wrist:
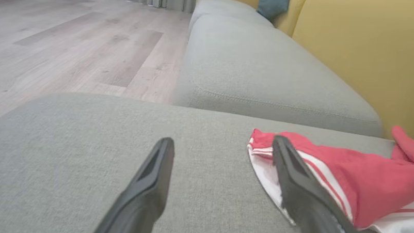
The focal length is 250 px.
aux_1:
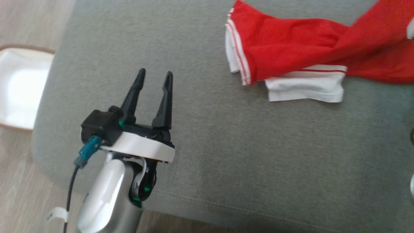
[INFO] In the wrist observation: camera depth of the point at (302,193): 7.3 cm.
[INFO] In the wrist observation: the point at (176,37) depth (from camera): 221.7 cm.
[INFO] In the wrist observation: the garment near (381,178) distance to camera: 21.8 cm.
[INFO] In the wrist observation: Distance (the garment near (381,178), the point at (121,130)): 29.8 cm.
